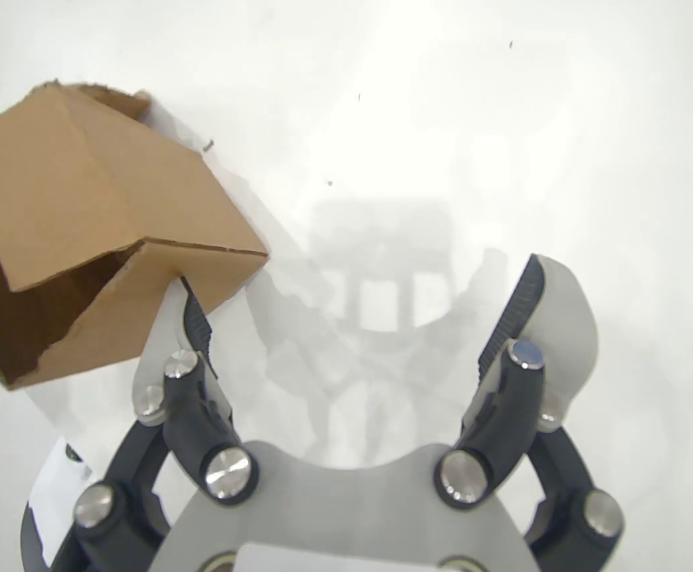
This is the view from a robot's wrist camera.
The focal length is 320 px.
point (133,78) behind point (652,182) (depth):
5 centimetres
depth of point (655,196):
13 centimetres
the carton seen at (87,201) camera depth:
9 centimetres
